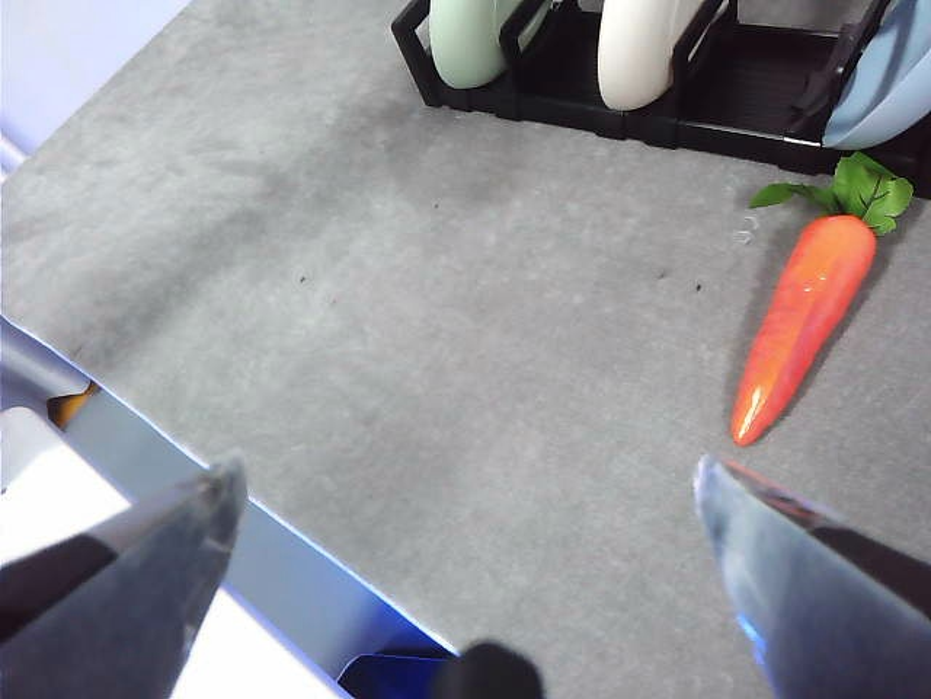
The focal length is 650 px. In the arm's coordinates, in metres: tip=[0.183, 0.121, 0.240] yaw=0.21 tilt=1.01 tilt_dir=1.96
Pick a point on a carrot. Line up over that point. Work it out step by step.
Carrot: pixel (825, 270)
Going straight down, the gripper lands at: (598, 670)
Error right in the image ≈ 0.143 m
Error up in the image ≈ 0.181 m
Image right, in the arm's axes = (cos(yaw), sin(yaw)) = (cos(0.21), sin(0.21)) = (0.978, 0.208)
Image up, in the arm's axes = (-sin(yaw), cos(yaw)) = (-0.208, 0.978)
Move = error right × image right + error up × image up = 0.143 × (0.978, 0.208) + 0.181 × (-0.208, 0.978) = (0.102, 0.207) m
Target = tip + move = (0.183, 0.121) + (0.102, 0.207) = (0.285, 0.328) m
Distance to move = √(0.102² + 0.207²) = 0.231 m
Lined up already (within 0.02 m)? 0.231 ≥ 0.02, so no
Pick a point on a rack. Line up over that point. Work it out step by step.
Rack: pixel (754, 91)
Going straight down, the gripper lands at: (598, 670)
Error right in the image ≈ 0.148 m
Error up in the image ≈ 0.365 m
Image right, in the arm's axes = (cos(yaw), sin(yaw)) = (cos(0.21), sin(0.21)) = (0.978, 0.208)
Image up, in the arm's axes = (-sin(yaw), cos(yaw)) = (-0.208, 0.978)
Move = error right × image right + error up × image up = 0.148 × (0.978, 0.208) + 0.365 × (-0.208, 0.978) = (0.069, 0.388) m
Target = tip + move = (0.183, 0.121) + (0.069, 0.388) = (0.252, 0.509) m
Distance to move = √(0.069² + 0.388²) = 0.394 m
Lined up already (within 0.02 m)? 0.394 ≥ 0.02, so no
